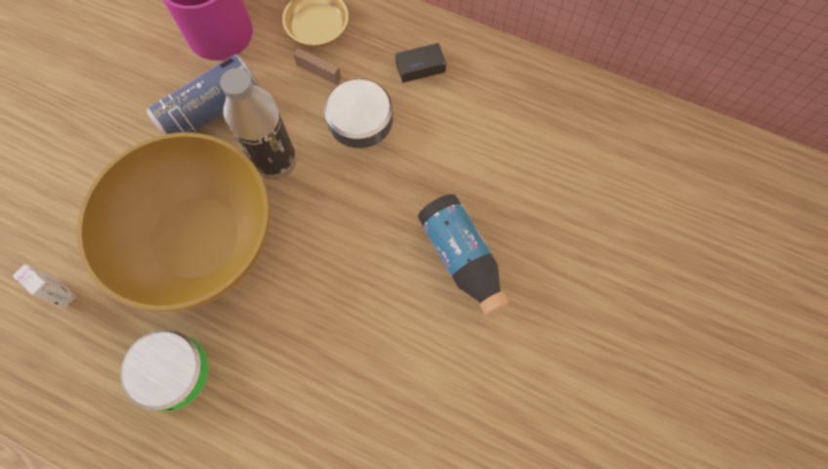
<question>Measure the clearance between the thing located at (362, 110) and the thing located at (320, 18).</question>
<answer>7.5 cm.</answer>
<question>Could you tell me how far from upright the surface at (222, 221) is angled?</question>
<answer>90°.</answer>
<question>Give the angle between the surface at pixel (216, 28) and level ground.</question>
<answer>90°.</answer>
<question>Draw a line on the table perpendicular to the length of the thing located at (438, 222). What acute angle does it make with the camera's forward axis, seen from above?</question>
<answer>62°.</answer>
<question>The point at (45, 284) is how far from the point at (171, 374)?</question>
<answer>16.8 cm.</answer>
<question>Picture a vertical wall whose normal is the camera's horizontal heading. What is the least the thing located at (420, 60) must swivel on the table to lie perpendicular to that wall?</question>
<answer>75°.</answer>
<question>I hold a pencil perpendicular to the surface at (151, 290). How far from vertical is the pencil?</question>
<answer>45°.</answer>
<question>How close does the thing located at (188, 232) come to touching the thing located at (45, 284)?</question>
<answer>4.7 cm.</answer>
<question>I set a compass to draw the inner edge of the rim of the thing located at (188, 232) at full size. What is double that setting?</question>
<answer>19.8 cm.</answer>
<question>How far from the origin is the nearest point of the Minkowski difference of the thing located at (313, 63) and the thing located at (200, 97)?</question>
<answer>5.9 cm.</answer>
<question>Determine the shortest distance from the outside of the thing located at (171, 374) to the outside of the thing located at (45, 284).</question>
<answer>10.9 cm.</answer>
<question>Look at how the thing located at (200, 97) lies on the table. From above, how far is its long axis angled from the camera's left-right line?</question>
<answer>38°.</answer>
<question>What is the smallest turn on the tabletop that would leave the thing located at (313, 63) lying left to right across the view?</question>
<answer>29°.</answer>
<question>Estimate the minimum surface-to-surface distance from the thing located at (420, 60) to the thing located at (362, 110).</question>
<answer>3.5 cm.</answer>
